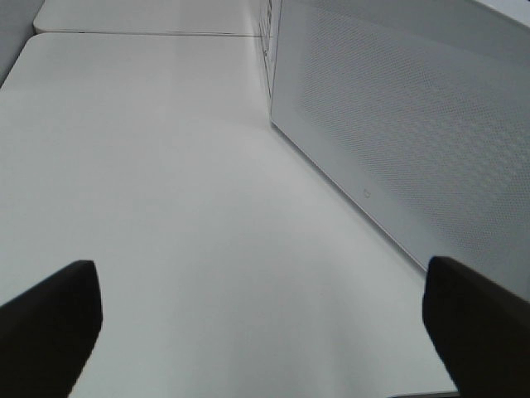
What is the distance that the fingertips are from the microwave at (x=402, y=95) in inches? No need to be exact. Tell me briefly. It's 11 inches.
